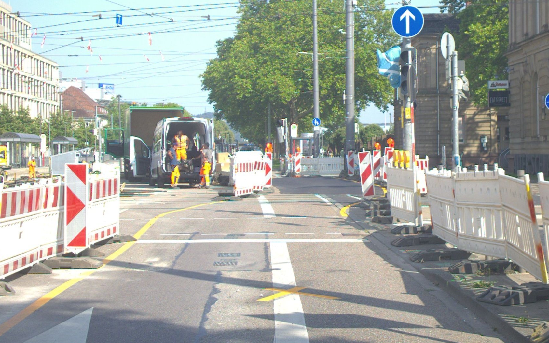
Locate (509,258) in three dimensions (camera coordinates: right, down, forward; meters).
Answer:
(2.62, 0.97, 12.43)

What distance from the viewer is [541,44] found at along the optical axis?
1915 inches

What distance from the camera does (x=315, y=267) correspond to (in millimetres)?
13516

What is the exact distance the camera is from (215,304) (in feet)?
34.2

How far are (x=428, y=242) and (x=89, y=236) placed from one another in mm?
5117

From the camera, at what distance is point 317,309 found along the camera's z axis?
10089 millimetres

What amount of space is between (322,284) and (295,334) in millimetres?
3235

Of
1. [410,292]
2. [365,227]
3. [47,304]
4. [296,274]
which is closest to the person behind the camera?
[47,304]

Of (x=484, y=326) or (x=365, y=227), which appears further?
(x=365, y=227)

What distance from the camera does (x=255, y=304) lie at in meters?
10.5

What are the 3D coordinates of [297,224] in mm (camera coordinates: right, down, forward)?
(422, 956, 20412)

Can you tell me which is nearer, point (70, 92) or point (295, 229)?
point (70, 92)

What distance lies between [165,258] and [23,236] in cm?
308

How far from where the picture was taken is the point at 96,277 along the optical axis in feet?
41.7

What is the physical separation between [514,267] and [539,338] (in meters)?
4.09

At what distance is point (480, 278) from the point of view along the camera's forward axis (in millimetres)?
11571

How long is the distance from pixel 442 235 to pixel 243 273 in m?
4.29

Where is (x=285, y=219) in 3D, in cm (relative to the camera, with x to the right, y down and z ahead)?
(21, 92, 2176)

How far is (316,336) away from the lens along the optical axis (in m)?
8.72

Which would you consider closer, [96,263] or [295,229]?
[96,263]

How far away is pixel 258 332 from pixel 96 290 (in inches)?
118

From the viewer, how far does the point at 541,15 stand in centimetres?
4895

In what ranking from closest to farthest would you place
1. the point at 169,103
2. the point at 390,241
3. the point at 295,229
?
the point at 390,241 < the point at 295,229 < the point at 169,103
